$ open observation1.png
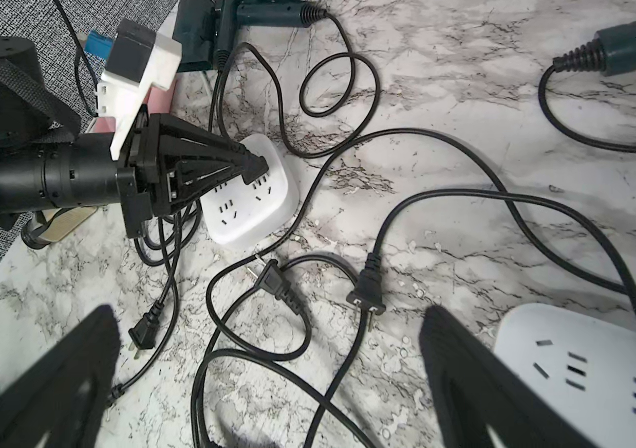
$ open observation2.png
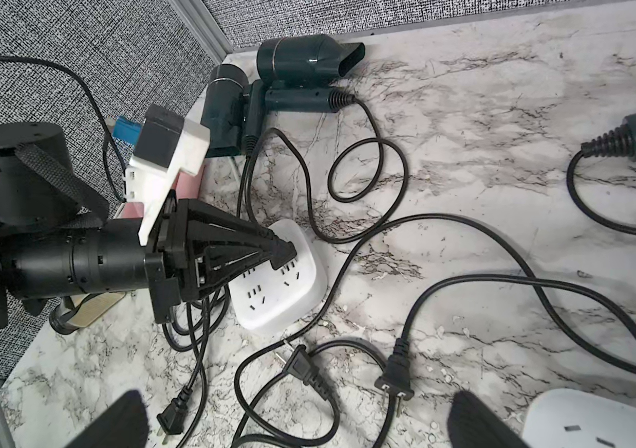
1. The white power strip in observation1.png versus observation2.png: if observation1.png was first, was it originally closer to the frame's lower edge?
no
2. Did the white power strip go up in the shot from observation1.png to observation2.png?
no
